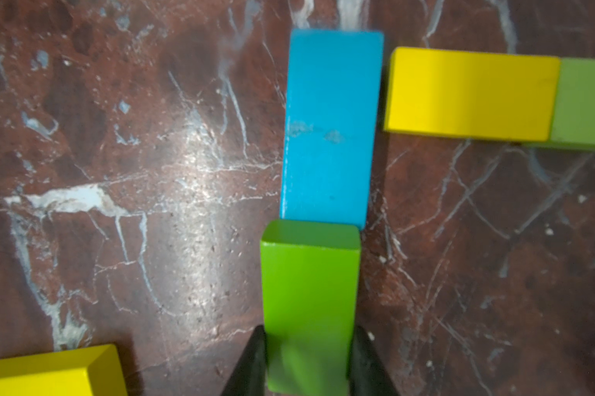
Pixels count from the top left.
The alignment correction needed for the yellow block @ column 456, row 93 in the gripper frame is 1.8 inches right and 3.0 inches up.
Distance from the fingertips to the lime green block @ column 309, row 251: 1.5 inches.
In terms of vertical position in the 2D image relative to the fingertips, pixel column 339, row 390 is further down.
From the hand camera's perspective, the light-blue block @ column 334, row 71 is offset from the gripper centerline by 3.2 inches up.
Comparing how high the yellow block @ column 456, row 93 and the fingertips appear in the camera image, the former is higher.
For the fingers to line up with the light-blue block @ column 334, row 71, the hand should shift 0.3 inches right.
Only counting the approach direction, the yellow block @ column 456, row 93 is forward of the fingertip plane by 1.0 inches.
